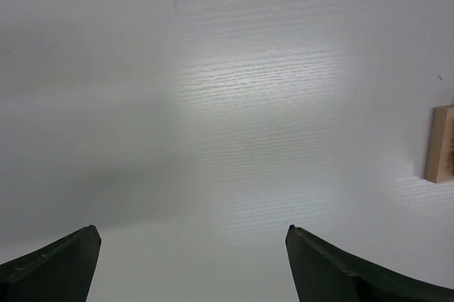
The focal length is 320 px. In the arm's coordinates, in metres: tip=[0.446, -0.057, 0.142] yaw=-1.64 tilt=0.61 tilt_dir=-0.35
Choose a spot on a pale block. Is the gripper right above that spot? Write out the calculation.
Pale block: pixel (444, 145)
Spot straight below the gripper: (168, 172)
Gap right in the image ≈ 0.270 m
Gap up in the image ≈ 0.016 m
Image right, in the arm's axes = (cos(yaw), sin(yaw)) = (cos(-1.64), sin(-1.64)) = (-0.069, -0.998)
Image up, in the arm's axes = (-sin(yaw), cos(yaw)) = (0.998, -0.069)
Move = gap right * image right + gap up * image up = 0.270 * (-0.069, -0.998) + 0.016 * (0.998, -0.069) = (-0.003, -0.271) m
New position = tip + move = (0.446, -0.057) + (-0.003, -0.271) = (0.443, -0.328) m
Length of the move = sqrt((-0.003)^2 + (-0.271)^2) = 0.271 m
Lined up (within 0.02 m)? 0.271 >= 0.02, so no
